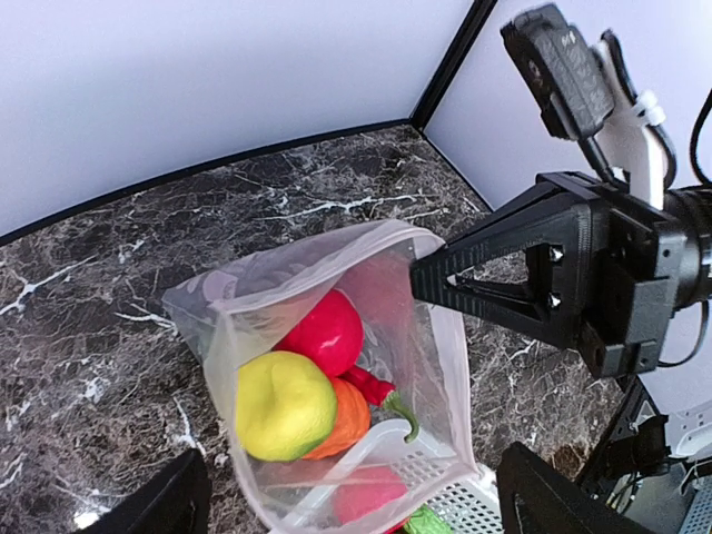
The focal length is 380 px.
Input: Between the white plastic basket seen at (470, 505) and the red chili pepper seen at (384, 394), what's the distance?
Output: The direct distance between the white plastic basket seen at (470, 505) and the red chili pepper seen at (384, 394) works out to 15.8 cm.
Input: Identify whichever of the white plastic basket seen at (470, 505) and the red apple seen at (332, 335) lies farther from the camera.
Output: Looking at the white plastic basket seen at (470, 505) and the red apple seen at (332, 335), the one further back is the white plastic basket.
